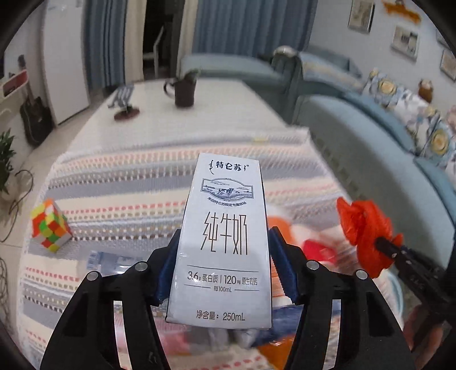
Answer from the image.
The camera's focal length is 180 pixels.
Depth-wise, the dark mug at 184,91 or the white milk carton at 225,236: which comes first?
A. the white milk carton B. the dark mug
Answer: A.
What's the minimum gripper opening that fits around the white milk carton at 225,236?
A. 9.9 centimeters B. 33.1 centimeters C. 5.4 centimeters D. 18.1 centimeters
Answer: C.
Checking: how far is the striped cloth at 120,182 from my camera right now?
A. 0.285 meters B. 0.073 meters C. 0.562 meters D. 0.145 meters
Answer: A.
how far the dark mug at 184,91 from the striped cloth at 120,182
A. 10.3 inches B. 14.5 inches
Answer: B.
